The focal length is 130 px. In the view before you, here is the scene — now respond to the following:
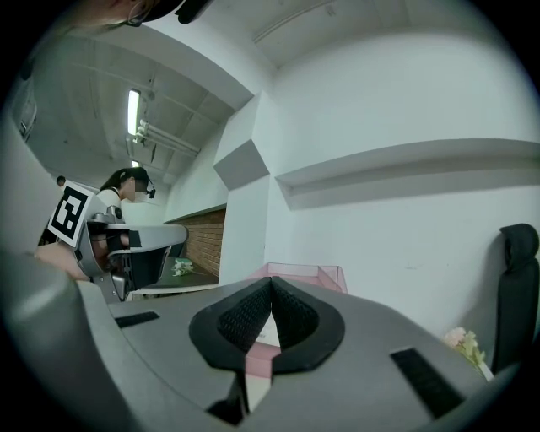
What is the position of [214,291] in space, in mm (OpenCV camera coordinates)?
(-39, 54, 77)

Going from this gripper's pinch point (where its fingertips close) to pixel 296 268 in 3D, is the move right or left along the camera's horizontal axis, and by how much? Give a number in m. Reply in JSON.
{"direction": "right", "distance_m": 0.121}

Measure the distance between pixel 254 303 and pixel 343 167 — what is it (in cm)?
62.4

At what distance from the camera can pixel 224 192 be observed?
1091 millimetres

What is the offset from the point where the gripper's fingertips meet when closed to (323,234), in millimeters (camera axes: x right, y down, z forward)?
(266, 43, 489)

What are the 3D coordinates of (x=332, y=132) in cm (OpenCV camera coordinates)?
(28.8, -38.0, 49.8)

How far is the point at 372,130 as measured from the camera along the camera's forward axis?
38.0 cm

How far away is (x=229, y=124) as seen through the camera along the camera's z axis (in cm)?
89.7

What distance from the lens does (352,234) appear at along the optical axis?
1.671 ft

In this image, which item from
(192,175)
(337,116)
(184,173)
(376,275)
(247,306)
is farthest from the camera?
(184,173)

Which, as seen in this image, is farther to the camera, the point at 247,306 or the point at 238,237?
the point at 238,237

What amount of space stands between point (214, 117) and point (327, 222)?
2548 millimetres

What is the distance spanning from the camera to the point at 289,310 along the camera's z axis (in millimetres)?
80

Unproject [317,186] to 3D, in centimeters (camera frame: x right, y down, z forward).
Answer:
(25.7, -15.3, 66.9)

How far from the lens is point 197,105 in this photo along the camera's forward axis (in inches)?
61.70

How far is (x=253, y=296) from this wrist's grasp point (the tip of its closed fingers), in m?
0.03

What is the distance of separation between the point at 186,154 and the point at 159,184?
315.2cm

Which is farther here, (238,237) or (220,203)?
(220,203)

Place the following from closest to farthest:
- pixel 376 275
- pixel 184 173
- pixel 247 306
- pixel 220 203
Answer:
pixel 247 306 < pixel 376 275 < pixel 220 203 < pixel 184 173

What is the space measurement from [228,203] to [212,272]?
871 millimetres

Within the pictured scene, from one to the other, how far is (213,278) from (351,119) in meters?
1.54

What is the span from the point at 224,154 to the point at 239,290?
32.79 inches

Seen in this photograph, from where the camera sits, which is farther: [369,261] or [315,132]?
[315,132]

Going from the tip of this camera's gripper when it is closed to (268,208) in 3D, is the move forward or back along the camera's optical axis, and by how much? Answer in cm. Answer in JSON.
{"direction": "forward", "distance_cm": 51.2}

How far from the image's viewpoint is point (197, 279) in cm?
97.9

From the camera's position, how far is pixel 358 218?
1.658 ft

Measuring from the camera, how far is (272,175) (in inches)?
26.39
